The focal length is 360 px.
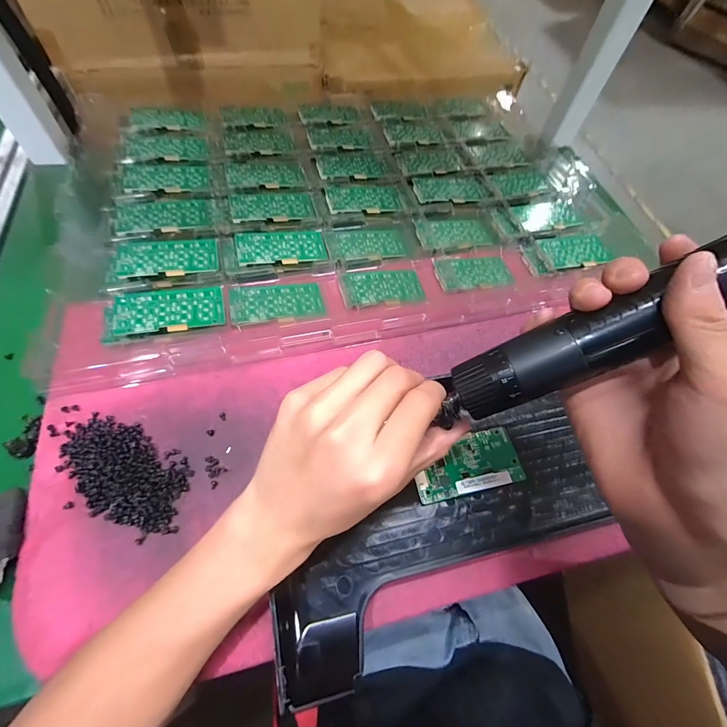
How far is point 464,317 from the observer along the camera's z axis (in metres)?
0.40

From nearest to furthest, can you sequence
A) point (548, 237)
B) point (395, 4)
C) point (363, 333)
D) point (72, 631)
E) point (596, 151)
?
1. point (72, 631)
2. point (363, 333)
3. point (548, 237)
4. point (395, 4)
5. point (596, 151)

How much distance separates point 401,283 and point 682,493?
1.020 feet

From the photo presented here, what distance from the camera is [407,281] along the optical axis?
414 millimetres

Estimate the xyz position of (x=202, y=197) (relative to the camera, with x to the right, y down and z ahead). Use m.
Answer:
(-0.195, -0.201, 0.437)

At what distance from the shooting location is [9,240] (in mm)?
406

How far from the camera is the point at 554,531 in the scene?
0.29 metres

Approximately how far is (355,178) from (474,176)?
169 millimetres

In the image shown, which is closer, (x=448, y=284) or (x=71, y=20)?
(x=448, y=284)

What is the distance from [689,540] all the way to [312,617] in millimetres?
225

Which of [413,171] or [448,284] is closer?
[448,284]

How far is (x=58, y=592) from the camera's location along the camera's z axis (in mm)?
248

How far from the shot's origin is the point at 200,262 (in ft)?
1.25

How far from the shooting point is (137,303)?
0.34 m

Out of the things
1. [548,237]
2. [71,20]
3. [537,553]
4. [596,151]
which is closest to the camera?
[537,553]

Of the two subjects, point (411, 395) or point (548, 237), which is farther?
point (548, 237)

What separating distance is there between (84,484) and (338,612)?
0.709ft

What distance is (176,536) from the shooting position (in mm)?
274

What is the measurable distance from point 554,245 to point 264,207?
0.36 metres

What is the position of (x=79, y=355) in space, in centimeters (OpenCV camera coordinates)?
(-26.1, -0.8, 33.1)

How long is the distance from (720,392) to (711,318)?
1.16 inches

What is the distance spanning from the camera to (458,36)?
40.58 inches

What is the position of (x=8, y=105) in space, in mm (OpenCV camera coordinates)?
(-398, -289, 405)
